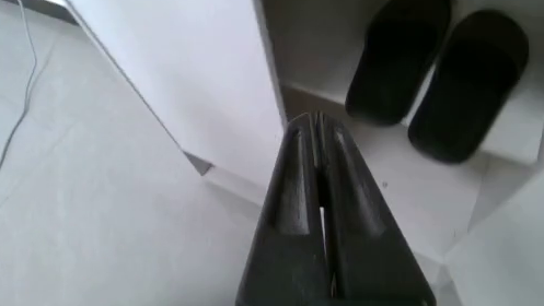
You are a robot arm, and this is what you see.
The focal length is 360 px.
> Pixel (300, 9) or pixel (180, 51), farther from camera?
pixel (300, 9)
> The black slippers at (470, 85) or pixel (333, 30), farther from camera?
pixel (333, 30)
> Pixel (384, 152) or pixel (157, 11), farther from camera?
pixel (384, 152)
